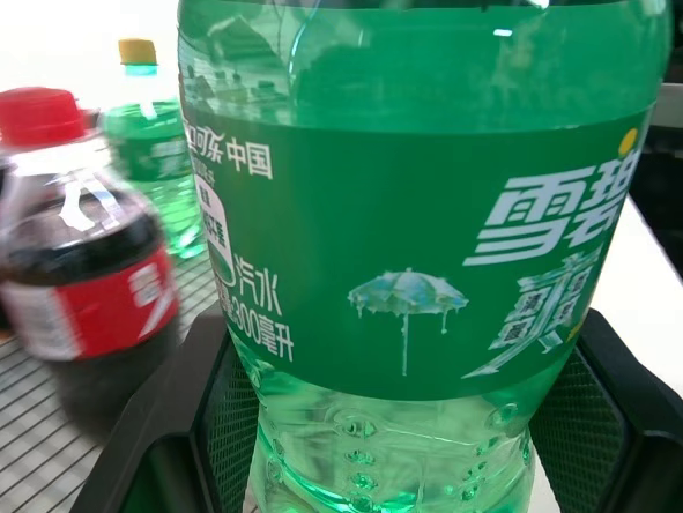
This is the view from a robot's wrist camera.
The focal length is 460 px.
camera depth of the point at (455, 461) = 2.7in
the point at (108, 218) distance from viewpoint = 6.6in
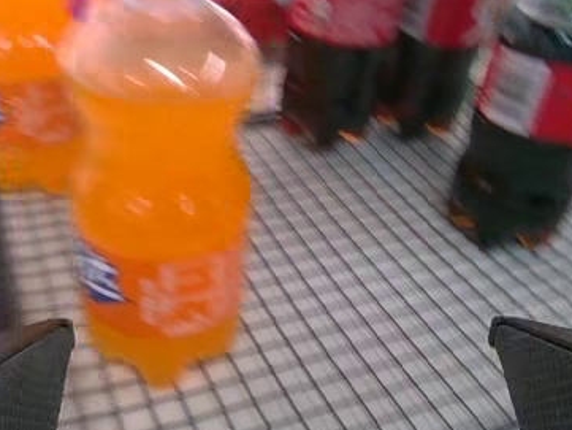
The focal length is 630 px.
camera depth of the orange bottle near (154, 213) = 7.5in
the point at (542, 229) distance from viewpoint = 12.4in
